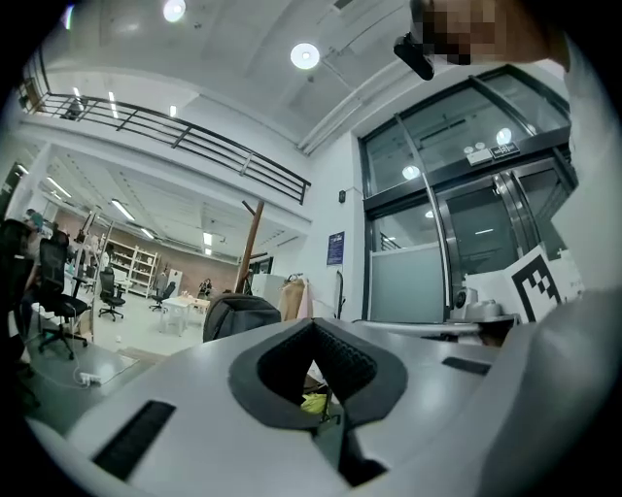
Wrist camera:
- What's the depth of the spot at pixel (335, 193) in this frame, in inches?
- around 92.7 inches
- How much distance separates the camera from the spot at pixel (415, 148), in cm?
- around 164.8 centimetres
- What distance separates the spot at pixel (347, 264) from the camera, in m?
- around 1.763 metres
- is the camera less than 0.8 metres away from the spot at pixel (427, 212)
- no
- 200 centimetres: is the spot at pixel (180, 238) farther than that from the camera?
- yes
